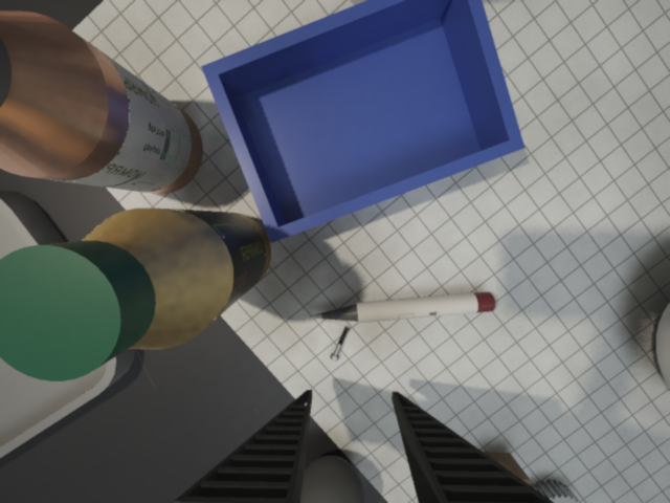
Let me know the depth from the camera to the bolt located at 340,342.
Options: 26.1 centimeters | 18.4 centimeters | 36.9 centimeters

18.4 centimeters

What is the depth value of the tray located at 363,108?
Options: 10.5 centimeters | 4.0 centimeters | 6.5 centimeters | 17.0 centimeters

17.0 centimeters

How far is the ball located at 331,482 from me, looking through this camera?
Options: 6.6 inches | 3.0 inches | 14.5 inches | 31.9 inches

6.6 inches

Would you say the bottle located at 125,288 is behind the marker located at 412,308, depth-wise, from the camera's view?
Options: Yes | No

No

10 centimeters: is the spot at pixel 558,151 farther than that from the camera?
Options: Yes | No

Yes

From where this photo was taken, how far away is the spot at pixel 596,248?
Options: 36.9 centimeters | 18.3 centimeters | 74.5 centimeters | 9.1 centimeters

18.3 centimeters

